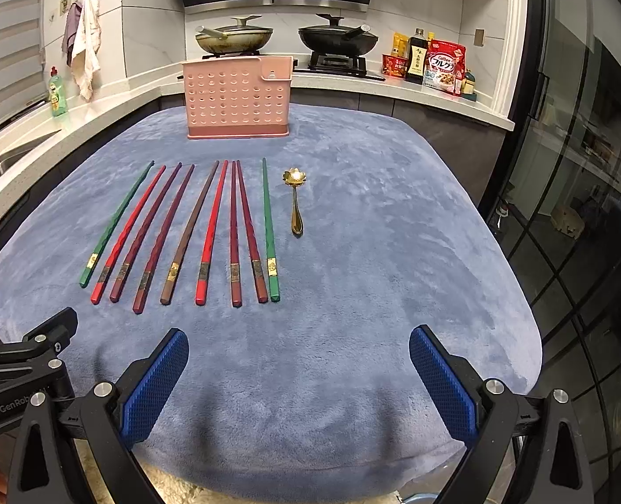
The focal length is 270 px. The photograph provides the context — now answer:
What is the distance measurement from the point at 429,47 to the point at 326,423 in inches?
52.75

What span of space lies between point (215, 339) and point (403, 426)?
0.14 meters

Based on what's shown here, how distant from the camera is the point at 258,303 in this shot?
0.20 meters

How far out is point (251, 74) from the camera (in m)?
0.36

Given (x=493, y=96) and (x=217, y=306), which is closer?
(x=217, y=306)

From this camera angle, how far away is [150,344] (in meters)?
0.16

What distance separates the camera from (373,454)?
12.8 centimetres

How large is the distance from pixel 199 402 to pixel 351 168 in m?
0.34

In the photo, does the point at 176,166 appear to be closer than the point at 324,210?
No

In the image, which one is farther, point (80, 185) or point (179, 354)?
point (80, 185)

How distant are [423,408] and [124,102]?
866 mm

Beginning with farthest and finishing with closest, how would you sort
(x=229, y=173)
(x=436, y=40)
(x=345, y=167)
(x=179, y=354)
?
(x=436, y=40), (x=345, y=167), (x=229, y=173), (x=179, y=354)

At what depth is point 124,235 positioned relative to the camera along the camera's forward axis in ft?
0.77

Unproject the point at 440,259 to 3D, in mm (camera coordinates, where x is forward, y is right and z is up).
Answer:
(255, 132, -7)

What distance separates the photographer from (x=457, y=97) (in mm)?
875

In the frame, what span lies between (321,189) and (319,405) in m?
0.24

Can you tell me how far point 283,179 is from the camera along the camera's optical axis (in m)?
0.33

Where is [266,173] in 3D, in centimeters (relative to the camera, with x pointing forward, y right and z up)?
(34.2, -5.7, 10.2)

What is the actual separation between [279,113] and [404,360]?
1.363 feet

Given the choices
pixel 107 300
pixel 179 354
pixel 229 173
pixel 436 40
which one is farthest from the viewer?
pixel 436 40

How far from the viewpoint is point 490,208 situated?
3.552ft

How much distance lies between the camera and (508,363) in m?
0.17

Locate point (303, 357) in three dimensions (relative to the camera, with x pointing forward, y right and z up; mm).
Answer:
(173, -5, -71)
